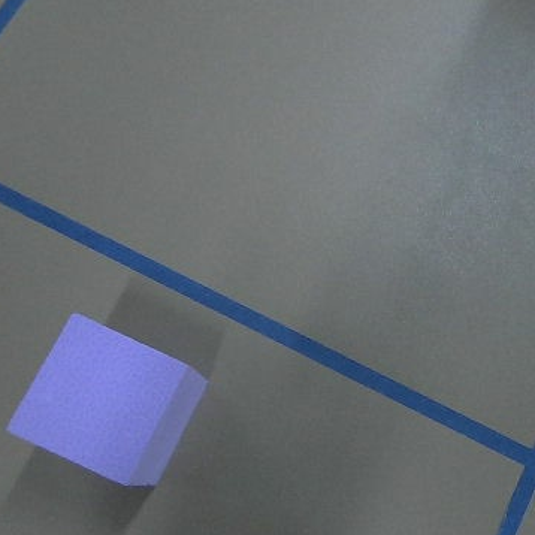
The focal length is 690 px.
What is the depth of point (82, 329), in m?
0.322
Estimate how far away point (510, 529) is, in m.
0.374
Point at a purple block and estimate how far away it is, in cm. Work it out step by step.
Position in the image: (108, 404)
Edge pixels: (40, 369), (179, 438)
Size in pixels = √((179 − 40)² + (438 − 369)²) = 155 px
Actual size ≈ 7.6 cm
Distance from the camera = focal length × actual size / size in pixels = 690 × 7.6 / 155 = 33.8 cm
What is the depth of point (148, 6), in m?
0.427
